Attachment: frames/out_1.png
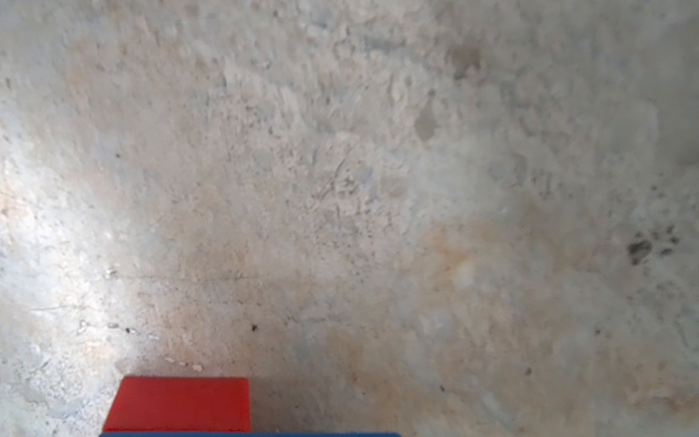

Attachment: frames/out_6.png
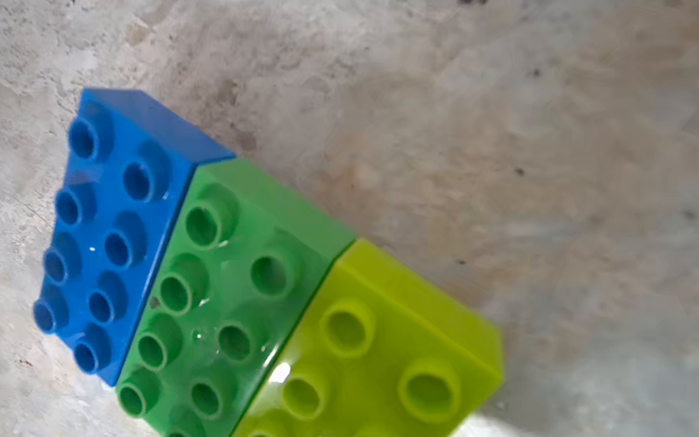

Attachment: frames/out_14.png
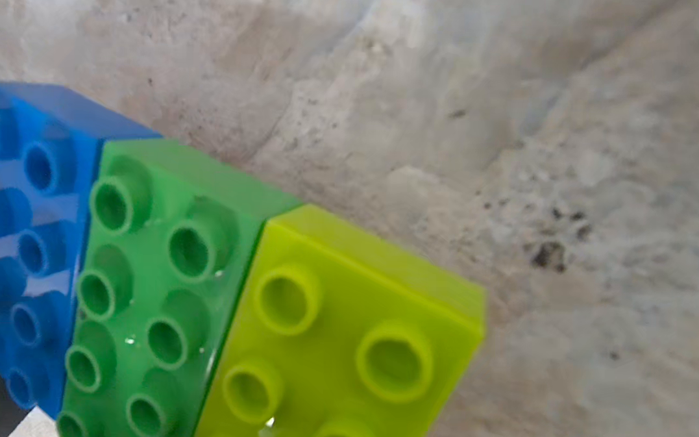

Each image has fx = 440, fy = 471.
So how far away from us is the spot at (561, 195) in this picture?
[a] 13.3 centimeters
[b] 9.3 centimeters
b
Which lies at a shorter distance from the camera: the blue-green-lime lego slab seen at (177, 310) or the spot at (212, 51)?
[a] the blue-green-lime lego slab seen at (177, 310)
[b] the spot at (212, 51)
a
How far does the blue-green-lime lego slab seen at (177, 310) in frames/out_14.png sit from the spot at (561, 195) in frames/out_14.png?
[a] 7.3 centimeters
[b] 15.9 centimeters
a
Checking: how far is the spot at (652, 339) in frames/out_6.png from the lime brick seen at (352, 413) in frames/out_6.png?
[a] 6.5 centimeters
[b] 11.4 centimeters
a
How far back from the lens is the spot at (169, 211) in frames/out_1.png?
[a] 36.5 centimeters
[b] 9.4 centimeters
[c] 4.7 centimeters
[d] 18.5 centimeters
b
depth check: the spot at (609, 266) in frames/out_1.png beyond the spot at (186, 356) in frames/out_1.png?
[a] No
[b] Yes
b
